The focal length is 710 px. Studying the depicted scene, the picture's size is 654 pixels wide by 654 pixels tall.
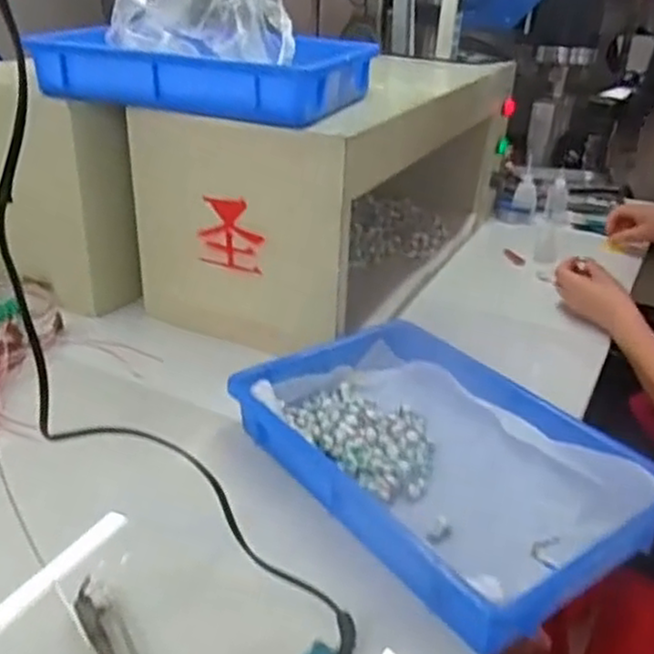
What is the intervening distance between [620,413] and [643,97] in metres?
0.440

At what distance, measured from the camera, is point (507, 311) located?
44.75 inches

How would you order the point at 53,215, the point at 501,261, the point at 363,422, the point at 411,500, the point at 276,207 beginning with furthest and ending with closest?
1. the point at 501,261
2. the point at 53,215
3. the point at 276,207
4. the point at 363,422
5. the point at 411,500

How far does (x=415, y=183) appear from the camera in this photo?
1.287 metres

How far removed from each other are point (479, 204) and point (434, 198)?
0.268ft

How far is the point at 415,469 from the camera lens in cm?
67.0

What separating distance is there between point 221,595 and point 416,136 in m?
0.586

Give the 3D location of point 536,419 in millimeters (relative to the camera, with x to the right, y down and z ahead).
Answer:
(208, 92, 710)

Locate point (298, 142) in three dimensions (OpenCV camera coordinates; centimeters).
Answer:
(-3.5, -22.7, 87.9)

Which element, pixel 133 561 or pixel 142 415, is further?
pixel 142 415

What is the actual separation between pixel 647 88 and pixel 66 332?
775 millimetres

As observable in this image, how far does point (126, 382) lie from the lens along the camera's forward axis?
31.23 inches

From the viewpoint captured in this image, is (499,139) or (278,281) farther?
(499,139)

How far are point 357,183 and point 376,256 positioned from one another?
0.348 metres

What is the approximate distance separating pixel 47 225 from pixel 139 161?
9.30 inches

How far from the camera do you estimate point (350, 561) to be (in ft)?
1.937

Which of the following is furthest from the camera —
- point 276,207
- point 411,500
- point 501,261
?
point 501,261

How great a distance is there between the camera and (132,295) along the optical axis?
3.131 feet

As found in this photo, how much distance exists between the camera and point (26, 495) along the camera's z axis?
0.693 metres

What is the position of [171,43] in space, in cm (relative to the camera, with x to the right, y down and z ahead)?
(-19.5, -35.7, 89.7)

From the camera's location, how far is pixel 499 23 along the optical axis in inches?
60.92

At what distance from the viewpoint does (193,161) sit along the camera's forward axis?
2.891ft

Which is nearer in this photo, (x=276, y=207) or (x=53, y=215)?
(x=276, y=207)
